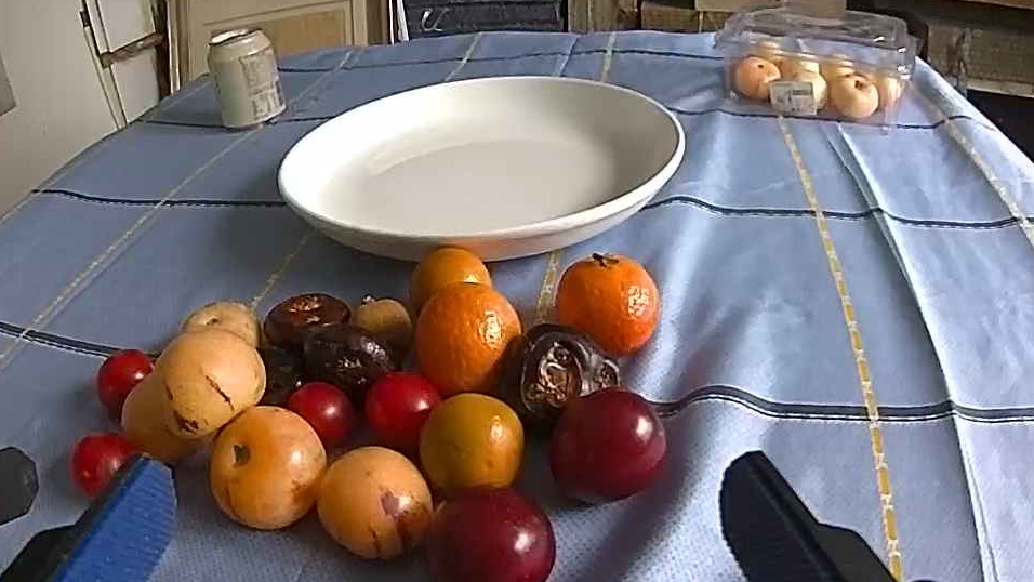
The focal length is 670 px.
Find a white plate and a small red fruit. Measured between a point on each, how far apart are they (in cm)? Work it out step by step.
White plate: pixel (518, 164), depth: about 44.6 cm
Small red fruit: pixel (608, 442), depth: about 20.8 cm
Offset across the image: about 12.9 cm
Depth offset = 44.6 - 20.8 = 23.8 cm
Straight-line distance = sqrt(offset across the image^2 + depth offset^2) = sqrt(12.9^2 + 23.8^2) = 27.1 cm
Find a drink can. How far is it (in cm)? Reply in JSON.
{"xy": [241, 57], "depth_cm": 56.9}
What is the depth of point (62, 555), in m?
0.07
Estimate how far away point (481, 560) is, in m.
0.18
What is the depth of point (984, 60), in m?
1.01
